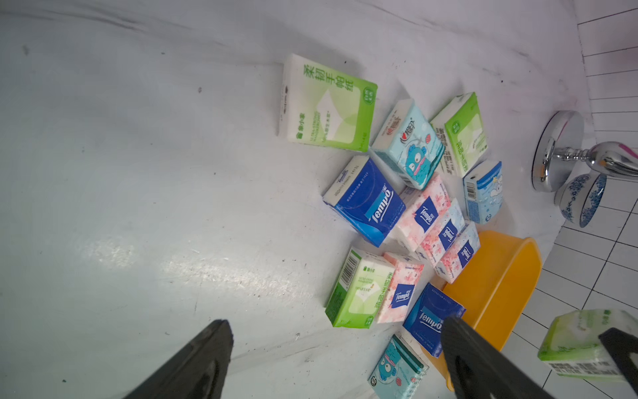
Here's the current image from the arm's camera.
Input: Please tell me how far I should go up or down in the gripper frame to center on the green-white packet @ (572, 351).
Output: 4.7 inches down.
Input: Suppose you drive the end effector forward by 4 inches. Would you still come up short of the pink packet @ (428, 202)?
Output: Yes.
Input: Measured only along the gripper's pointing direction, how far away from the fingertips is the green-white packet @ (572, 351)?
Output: Approximately 2.4 inches.
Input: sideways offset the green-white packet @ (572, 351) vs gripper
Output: 8.8 inches to the right.
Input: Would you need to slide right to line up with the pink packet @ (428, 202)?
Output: Yes.
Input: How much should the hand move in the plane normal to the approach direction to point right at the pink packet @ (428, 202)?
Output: 4.4 inches to the right; 1.0 inches down.
